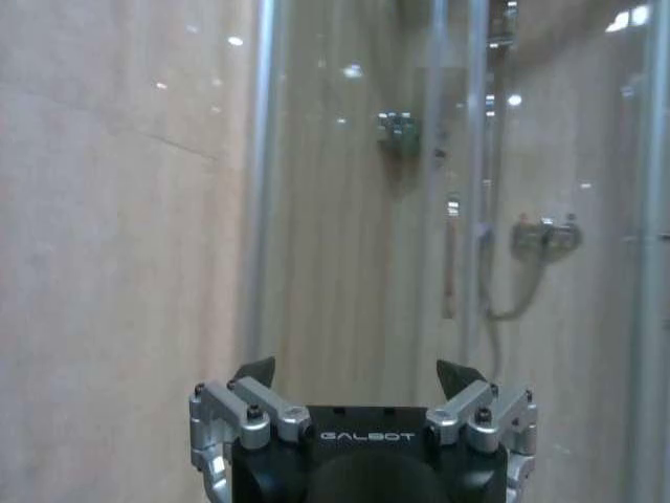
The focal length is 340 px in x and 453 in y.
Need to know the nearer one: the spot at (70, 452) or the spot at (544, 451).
The spot at (70, 452) is the nearer one.
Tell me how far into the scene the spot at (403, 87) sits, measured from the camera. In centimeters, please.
It's 142.9 cm away.
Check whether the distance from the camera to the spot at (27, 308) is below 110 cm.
Yes.
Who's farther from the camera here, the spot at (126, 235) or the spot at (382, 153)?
The spot at (382, 153) is deeper.
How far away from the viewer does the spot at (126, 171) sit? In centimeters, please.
Estimated at 57.1 cm.
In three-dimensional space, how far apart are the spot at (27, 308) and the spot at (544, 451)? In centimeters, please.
Around 134.4 cm, point to point.
